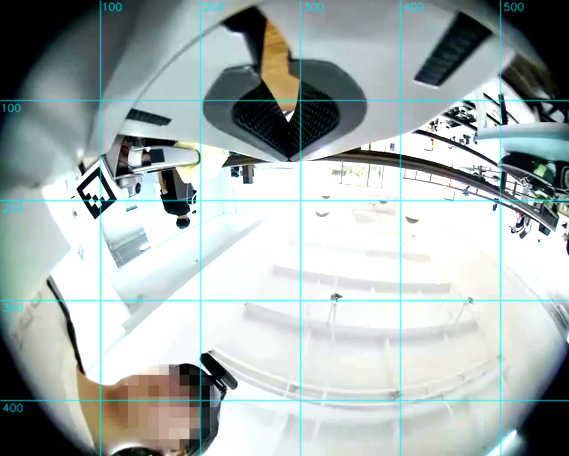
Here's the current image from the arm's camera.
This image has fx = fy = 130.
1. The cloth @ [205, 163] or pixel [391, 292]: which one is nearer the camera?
the cloth @ [205, 163]
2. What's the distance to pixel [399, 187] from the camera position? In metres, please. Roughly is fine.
about 6.0 m
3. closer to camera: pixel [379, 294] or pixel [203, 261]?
pixel [203, 261]
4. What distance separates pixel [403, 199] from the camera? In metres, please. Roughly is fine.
about 5.9 m
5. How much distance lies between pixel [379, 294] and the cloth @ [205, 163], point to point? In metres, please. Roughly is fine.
about 4.3 m
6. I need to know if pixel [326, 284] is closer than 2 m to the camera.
no
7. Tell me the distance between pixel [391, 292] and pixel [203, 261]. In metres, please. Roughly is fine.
about 4.5 m
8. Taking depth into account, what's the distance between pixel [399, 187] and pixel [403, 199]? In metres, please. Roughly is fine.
about 0.7 m
